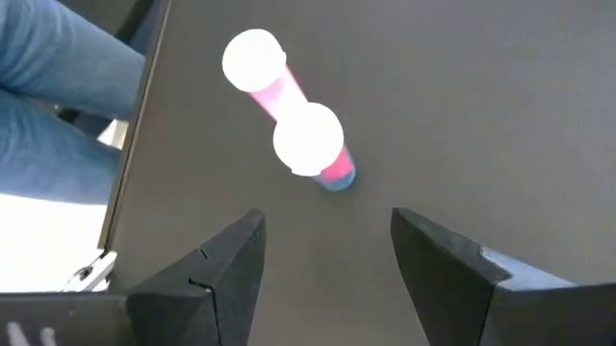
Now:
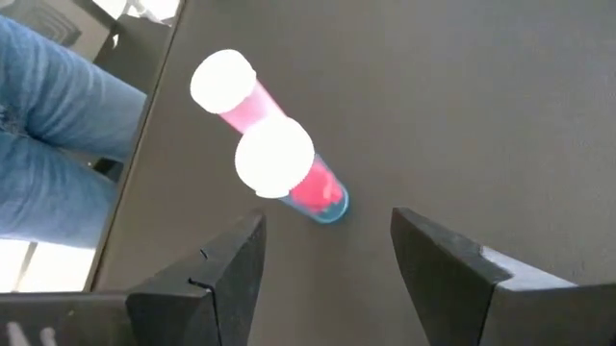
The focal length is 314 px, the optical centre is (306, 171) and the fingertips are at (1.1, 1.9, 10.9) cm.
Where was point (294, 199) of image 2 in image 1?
[321, 176]
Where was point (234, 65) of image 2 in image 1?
[265, 46]
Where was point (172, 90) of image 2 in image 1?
[176, 51]
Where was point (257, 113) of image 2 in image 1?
[284, 95]
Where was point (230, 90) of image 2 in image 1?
[261, 71]
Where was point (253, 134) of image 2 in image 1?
[288, 121]
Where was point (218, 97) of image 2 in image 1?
[250, 76]
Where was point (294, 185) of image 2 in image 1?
[325, 167]
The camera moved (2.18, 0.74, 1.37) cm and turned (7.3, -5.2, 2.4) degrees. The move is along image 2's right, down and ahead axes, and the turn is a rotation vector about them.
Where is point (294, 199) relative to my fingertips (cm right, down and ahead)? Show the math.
Same point in image 1: (321, 176)
Lens distortion: small
Without the rotation = (321, 176) rotated by (-7.3, 5.2, -2.4) degrees = (351, 215)
Disparity in x = 351 − 294 = 57 px
Pixels from centre = 351 − 306 = 45 px
Depth = (focal length × move right − pixels from centre × move ahead) ÷ disparity = (314 × 2.18 − 45 × 1.37) ÷ 57 = (684.52 − 61.65) ÷ 57 = 622.87 ÷ 57 = 10.9 cm
Right of the camera = (x − centre x) × depth ÷ focal length = (294 − 306) × 10.9 ÷ 314 = -0.4 cm
Down from the camera = (y − centre y) × depth ÷ focal length = (199 − 171) × 10.9 ÷ 314 = 1.0 cm
Offset = (right, down, depth) − fingertips = (-0.4, 1.0, 10.9) − (1.1, 1.9, 10.9) = (-1.5, -0.9, 0.0) cm
Would closing now pinch that exact spot? yes
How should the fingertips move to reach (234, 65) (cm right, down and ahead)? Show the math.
Same point in image 1: (265, 46)
Lens distortion: small
Without the rotation = (265, 46) rotated by (-7.3, 5.2, -2.4) degrees = (291, 92)
Disparity in x = 291 − 234 = 57 px
Pixels from centre = 291 − 306 = -15 px
Depth = (focal length × move right − pixels from centre × move ahead) ÷ disparity = (314 × 2.18 − (-15) × 1.37) ÷ 57 = (684.52 − (-20.55)) ÷ 57 = 705.07 ÷ 57 = 12.4 cm
Right of the camera = (x − centre x) × depth ÷ focal length = (234 − 306) × 12.4 ÷ 314 = -2.8 cm
Down from the camera = (y − centre y) × depth ÷ focal length = (65 − 171) × 12.4 ÷ 314 = -4.2 cm
Offset = (right, down, depth) − fingertips = (-2.8, -4.2, 12.4) − (1.1, 1.9, 10.9) = (-3.9, -6.1, 1.5) cm
Would closing now pinch that exact spot? no
